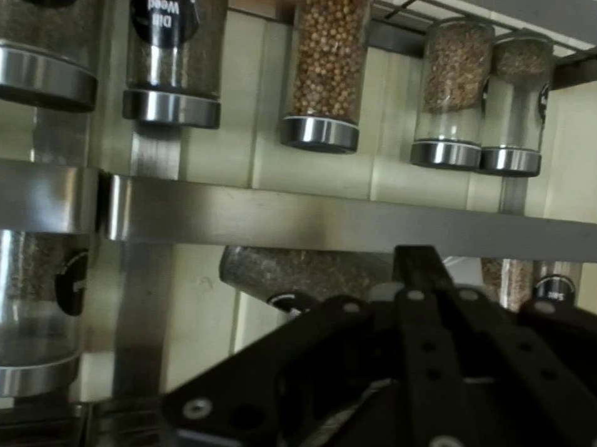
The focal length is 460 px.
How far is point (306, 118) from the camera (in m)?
0.24
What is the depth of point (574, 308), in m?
0.12
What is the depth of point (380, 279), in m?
0.21
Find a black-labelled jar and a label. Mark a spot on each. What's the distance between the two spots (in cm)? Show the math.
Black-labelled jar: pixel (171, 97), depth ≈ 20.4 cm
Label: pixel (171, 33), depth ≈ 19.7 cm
Difference across the image ≈ 2.6 cm
Depth difference = 20.4 - 19.7 = 0.7 cm
Total distance = sqrt(difference across the image^2 + depth difference^2) = sqrt(2.6^2 + 0.7^2) = 2.7 cm
